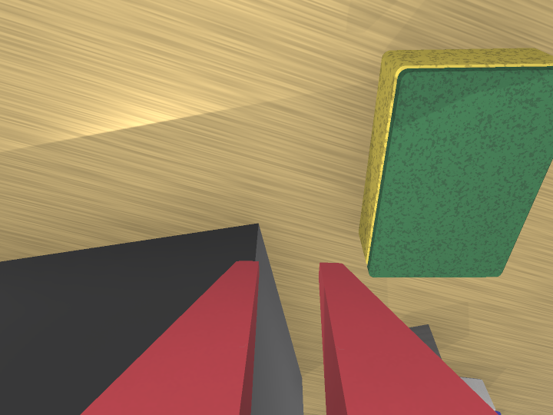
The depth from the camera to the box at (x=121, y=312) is 15.2 cm.
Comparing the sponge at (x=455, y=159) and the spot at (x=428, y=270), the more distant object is the spot at (x=428, y=270).
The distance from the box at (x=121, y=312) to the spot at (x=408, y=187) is 12.0 cm.
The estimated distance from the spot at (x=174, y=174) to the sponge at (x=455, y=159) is 11.3 cm.
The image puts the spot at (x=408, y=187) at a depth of 13.5 cm.
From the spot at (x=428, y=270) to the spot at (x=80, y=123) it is 15.6 cm.
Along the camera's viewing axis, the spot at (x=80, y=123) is 15.6 cm out.
